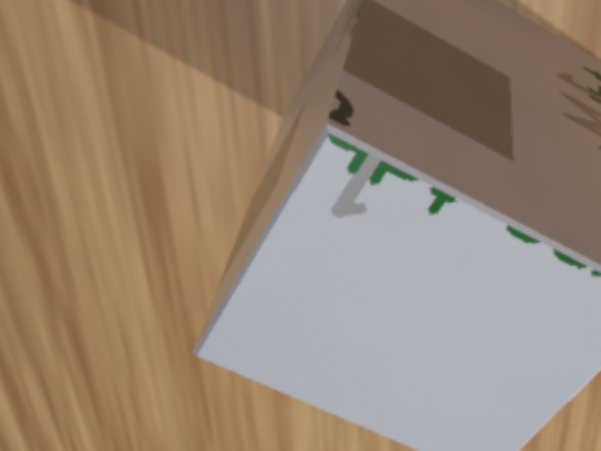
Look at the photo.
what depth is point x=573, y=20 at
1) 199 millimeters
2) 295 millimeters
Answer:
1
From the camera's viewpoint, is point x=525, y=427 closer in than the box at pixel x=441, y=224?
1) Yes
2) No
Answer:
2
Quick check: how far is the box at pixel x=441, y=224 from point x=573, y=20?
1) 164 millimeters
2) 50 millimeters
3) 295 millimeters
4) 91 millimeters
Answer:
4
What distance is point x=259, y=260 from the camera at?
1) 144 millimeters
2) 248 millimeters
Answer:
1
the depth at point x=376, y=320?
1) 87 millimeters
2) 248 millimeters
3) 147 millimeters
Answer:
3
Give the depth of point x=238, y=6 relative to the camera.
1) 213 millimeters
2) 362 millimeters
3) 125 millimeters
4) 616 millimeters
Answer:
1
